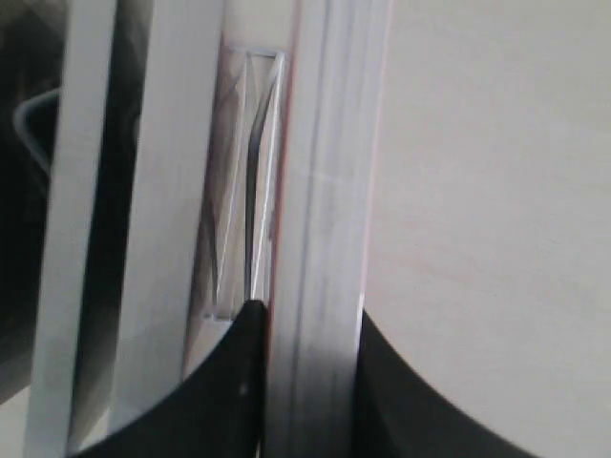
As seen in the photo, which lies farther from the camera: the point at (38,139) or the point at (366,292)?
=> the point at (366,292)
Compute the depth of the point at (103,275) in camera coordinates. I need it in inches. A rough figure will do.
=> 5 inches
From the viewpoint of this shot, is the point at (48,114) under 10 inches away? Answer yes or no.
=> yes
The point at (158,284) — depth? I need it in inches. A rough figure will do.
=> 5 inches
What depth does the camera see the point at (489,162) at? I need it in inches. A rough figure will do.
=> 13 inches
